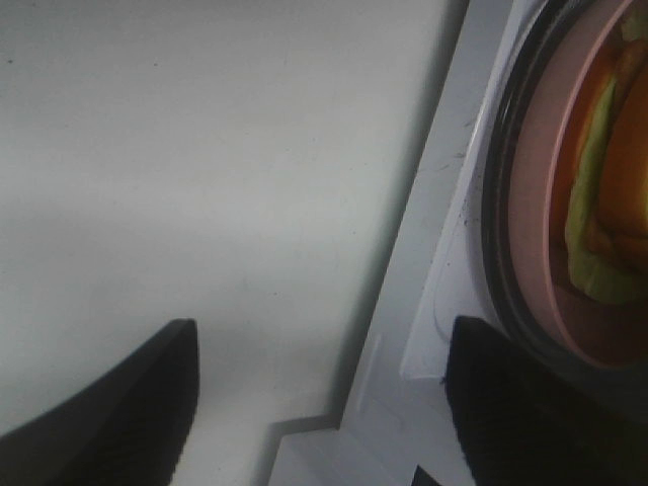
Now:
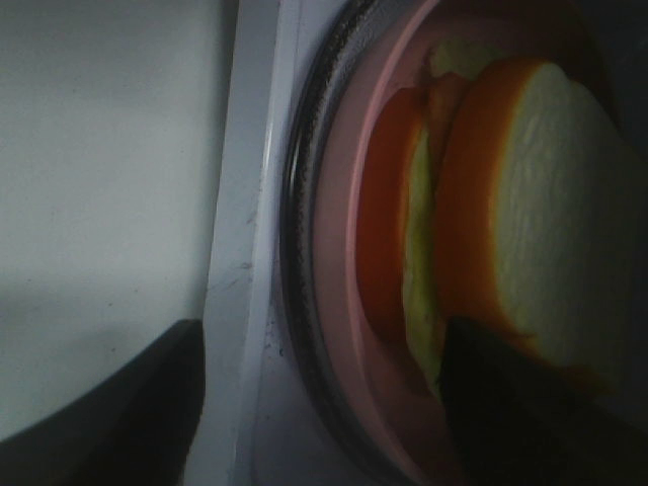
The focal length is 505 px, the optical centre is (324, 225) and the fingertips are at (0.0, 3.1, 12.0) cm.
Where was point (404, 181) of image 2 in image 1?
[590, 114]
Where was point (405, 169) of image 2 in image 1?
[592, 105]
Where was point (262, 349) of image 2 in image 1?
[457, 216]
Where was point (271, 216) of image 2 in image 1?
[485, 125]
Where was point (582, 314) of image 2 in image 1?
out of view
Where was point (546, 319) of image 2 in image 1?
out of view
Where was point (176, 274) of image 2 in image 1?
[390, 158]
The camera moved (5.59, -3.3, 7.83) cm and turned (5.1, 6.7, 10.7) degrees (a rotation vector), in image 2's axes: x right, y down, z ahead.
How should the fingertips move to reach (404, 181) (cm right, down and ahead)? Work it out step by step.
Match in image 1: (590, 114)
Lens distortion: small
Corrected for the turn = (590, 114) rotated by (-5.1, -6.7, -10.7) degrees = (496, 126)
Disparity in x = 496 - 404 = 92 px
Pixels from centre = 496 - 324 = 172 px
Depth = (focal length * move right - pixels from centre * move ahead) / disparity = (505 * 5.59 - 172 * 7.83) / 92 = (2822.95 - 1346.76) / 92 = 1476.19 / 92 = 16.0 cm
Right of the camera = (x - centre x) * depth / focal length = (404 - 324) * 16.0 / 505 = 2.5 cm
Down from the camera = (y - centre y) * depth / focal length = (181 - 225) * 16.0 / 505 = -1.4 cm
From the fingertips = (right, down, depth) - fingertips = (2.5, -1.4, 16.0) - (0.0, 3.1, 12.0) = (2.5, -4.5, 4.0) cm
Would the fingertips close on that exact spot? no
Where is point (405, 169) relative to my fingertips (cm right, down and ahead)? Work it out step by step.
Match in image 1: (592, 105)
Lens distortion: small
Corrected for the turn = (592, 105) rotated by (-5.1, -6.7, -10.7) degrees = (496, 117)
Disparity in x = 496 - 405 = 91 px
Pixels from centre = 496 - 324 = 172 px
Depth = (focal length * move right - pixels from centre * move ahead) / disparity = (505 * 5.59 - 172 * 7.83) / 91 = (2822.95 - 1346.76) / 91 = 1476.19 / 91 = 16.2 cm
Right of the camera = (x - centre x) * depth / focal length = (405 - 324) * 16.2 / 505 = 2.6 cm
Down from the camera = (y - centre y) * depth / focal length = (169 - 225) * 16.2 / 505 = -1.8 cm
From the fingertips = (right, down, depth) - fingertips = (2.6, -1.8, 16.2) - (0.0, 3.1, 12.0) = (2.6, -4.9, 4.2) cm
Would the fingertips close on that exact spot? no
